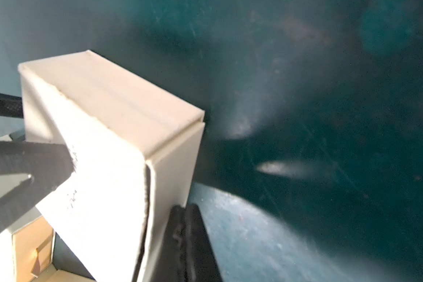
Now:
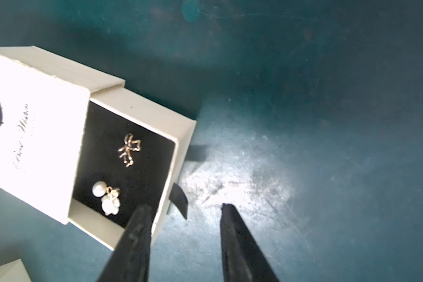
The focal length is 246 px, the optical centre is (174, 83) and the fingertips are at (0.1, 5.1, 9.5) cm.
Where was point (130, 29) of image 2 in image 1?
[240, 55]
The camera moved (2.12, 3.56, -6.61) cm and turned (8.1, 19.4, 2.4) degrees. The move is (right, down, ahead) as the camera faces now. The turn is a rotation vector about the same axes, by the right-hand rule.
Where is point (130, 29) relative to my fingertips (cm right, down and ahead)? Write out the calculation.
In image 1: (240, 55)
Lens distortion: small
Without the rotation = (240, 55) rotated by (-8.1, -19.4, -2.4) degrees = (154, 90)
Disparity in y = 90 - 29 = 61 px
Pixels from centre = 90 - 83 = 7 px
Depth = (focal length · move down - pixels from centre · move ahead) / disparity = (246 · 3.56 - 7 · (-6.61)) / 61 = (875.76 - (-46.27)) / 61 = 922.03 / 61 = 15.1 cm
Right of the camera ≈ -2.7 cm
Down from the camera ≈ -3.1 cm
From the fingertips = (right, down, depth) - fingertips = (-2.7, -3.1, 15.1) - (0.1, 5.1, 9.5) = (-2.8, -8.2, 5.6) cm
Between the fingers? no
